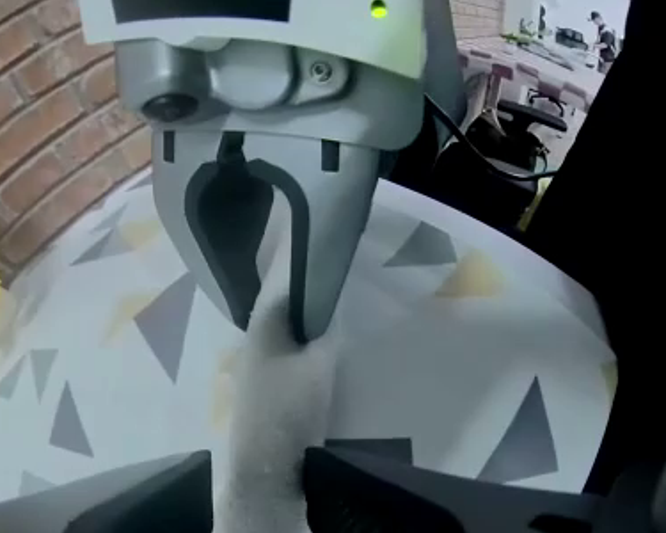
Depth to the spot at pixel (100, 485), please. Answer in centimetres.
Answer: 3.4 centimetres
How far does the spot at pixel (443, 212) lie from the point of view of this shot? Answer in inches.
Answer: 9.9 inches
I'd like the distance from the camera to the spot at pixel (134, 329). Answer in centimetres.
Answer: 17.6 centimetres
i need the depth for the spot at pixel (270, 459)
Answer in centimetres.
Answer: 9.3 centimetres
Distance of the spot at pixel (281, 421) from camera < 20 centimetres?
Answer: yes
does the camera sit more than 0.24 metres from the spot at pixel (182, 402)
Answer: no
